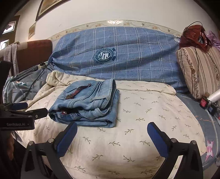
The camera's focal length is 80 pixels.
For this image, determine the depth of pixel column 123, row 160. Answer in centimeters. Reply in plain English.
Relative to the camera, pixel column 123, row 160 sits at a depth of 13.7 centimeters.
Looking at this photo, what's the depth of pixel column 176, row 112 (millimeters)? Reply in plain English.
Looking through the camera, pixel column 176, row 112 is about 235 millimeters away.
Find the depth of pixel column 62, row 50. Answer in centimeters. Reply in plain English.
The estimated depth of pixel column 62, row 50 from the camera is 53.9 centimeters.
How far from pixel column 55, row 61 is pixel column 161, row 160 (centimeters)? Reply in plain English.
The distance separating pixel column 161, row 160 and pixel column 55, row 61 is roughly 81.3 centimeters.
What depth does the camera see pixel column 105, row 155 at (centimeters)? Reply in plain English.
Pixel column 105, row 155 is at a depth of 14.7 centimeters.
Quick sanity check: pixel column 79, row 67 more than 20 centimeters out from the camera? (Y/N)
Y.
